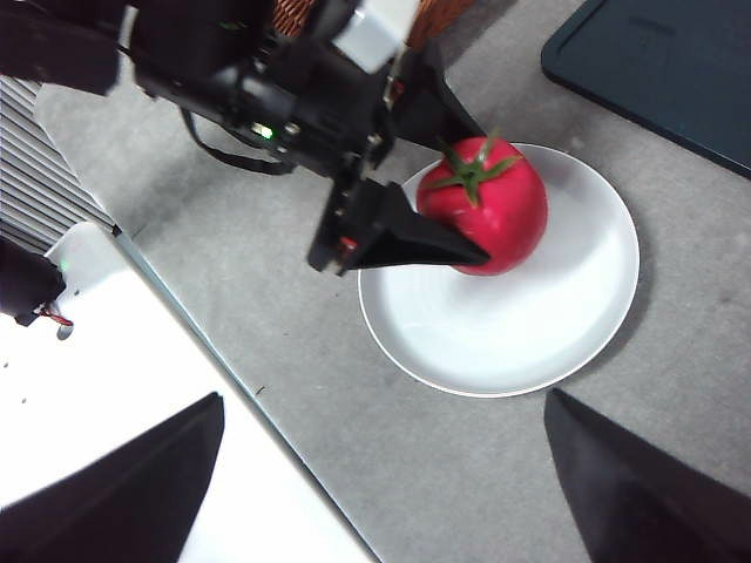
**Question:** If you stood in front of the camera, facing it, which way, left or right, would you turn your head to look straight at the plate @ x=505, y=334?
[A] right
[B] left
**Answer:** [B] left

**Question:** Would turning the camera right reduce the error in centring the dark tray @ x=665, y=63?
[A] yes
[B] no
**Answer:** [A] yes

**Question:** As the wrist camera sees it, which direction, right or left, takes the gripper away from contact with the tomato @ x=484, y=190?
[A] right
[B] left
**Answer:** [B] left

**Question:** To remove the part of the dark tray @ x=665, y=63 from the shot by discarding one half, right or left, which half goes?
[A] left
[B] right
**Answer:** [B] right

